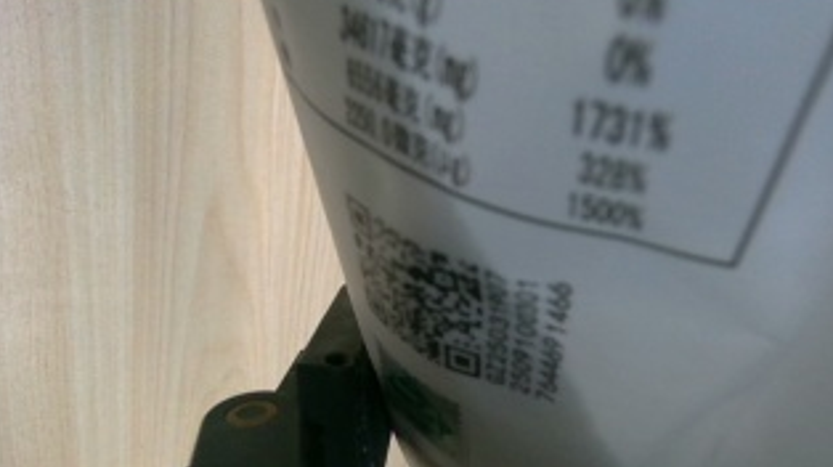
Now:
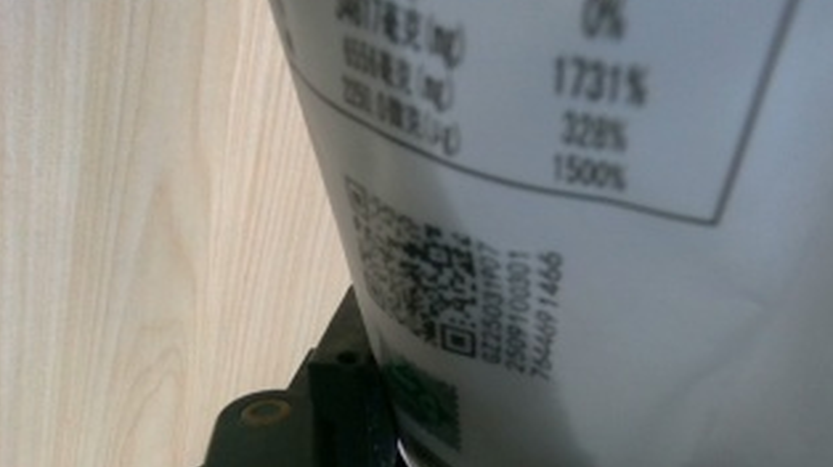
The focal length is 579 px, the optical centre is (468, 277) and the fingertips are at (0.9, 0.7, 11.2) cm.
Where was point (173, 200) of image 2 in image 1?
[225, 222]
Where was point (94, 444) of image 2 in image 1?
out of view
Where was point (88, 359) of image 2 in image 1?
[156, 385]
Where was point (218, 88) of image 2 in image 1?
[260, 109]
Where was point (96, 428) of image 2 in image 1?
[169, 452]
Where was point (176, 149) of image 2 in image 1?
[224, 172]
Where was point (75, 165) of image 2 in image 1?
[130, 196]
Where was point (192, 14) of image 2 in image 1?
[229, 37]
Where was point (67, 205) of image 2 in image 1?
[125, 236]
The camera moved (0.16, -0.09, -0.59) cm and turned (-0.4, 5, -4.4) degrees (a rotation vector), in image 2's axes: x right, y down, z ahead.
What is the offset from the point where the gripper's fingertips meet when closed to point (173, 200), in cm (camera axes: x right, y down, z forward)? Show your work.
Same point in image 1: (225, 222)
Lens distortion: small
Corrected for the turn = (225, 222) rotated by (0.4, -5, 4.4) degrees = (168, 194)
Parallax in y = 194 - 200 = -6 px, too small to triangulate
Depth by eye ~ 21.1 cm
Right of the camera = (x - centre x) * depth / focal length = (173 - 468) * 21.1 / 579 = -10.8 cm
Down from the camera = (y - centre y) * depth / focal length = (200 - 277) * 21.1 / 579 = -2.8 cm
Offset = (right, down, depth) - fingertips = (-10.8, -2.8, 21.1) - (0.9, 0.7, 11.2) = (-11.7, -3.5, 9.9) cm
Between the fingers? no
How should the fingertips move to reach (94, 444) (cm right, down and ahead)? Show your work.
Same point in image 1: out of view, so can't triangulate
Depth by eye ~ 22.1 cm
Right of the camera ~ -14.5 cm
Down from the camera ~ 6.4 cm
Offset = (right, down, depth) - fingertips = (-14.5, 6.4, 22.1) - (0.9, 0.7, 11.2) = (-15.4, 5.7, 10.9) cm
Between the fingers? no
